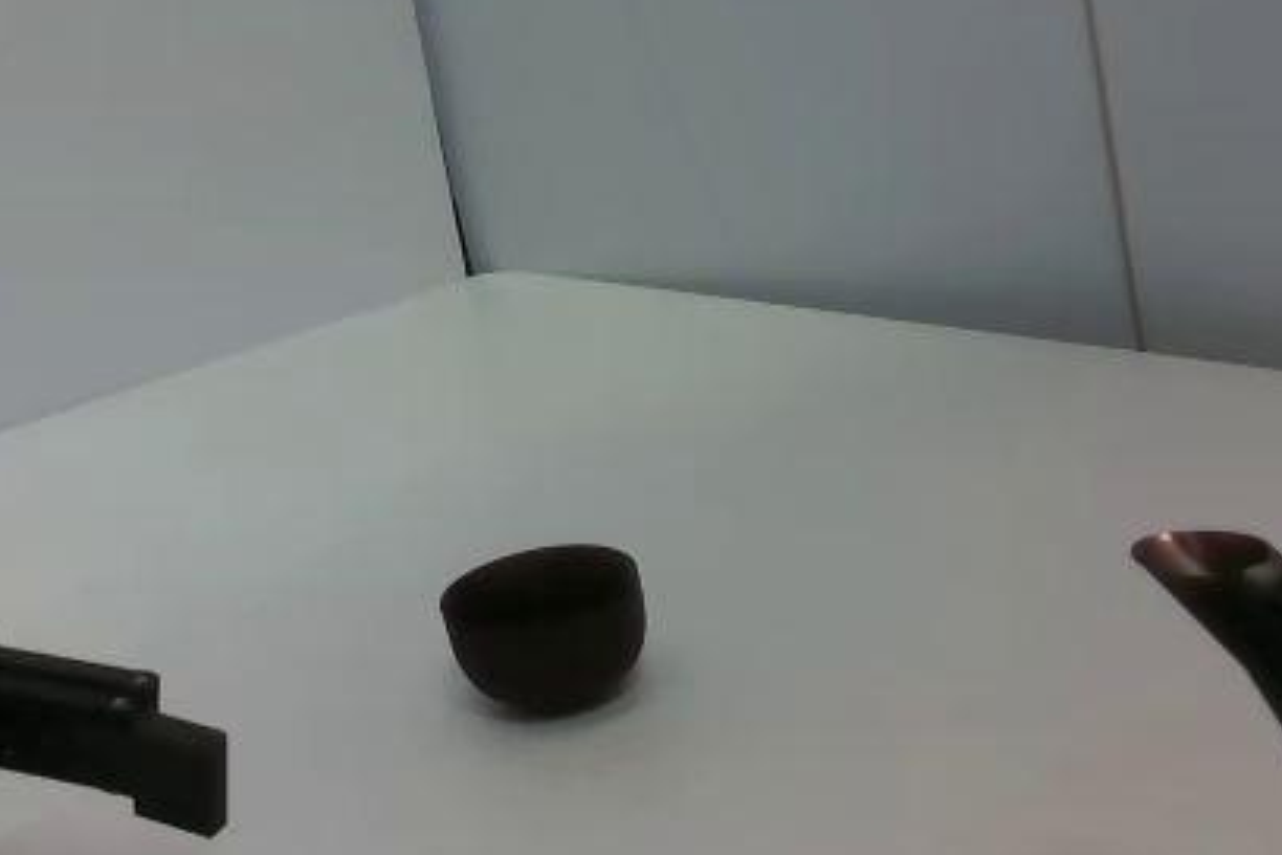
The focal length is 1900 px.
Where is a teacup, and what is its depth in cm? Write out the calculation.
Location: (548, 623)
Endpoints: (455, 656), (644, 609)
Size in pixels = √((644 − 455)² + (656 − 609)²) = 195 px
Physical size ≈ 4.9 cm
Depth = focal length × physical size / size in pixels = 1900 × 4.9 / 195 = 47.7 cm
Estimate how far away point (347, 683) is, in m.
0.520
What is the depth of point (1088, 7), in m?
0.668
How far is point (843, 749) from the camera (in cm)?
43.4
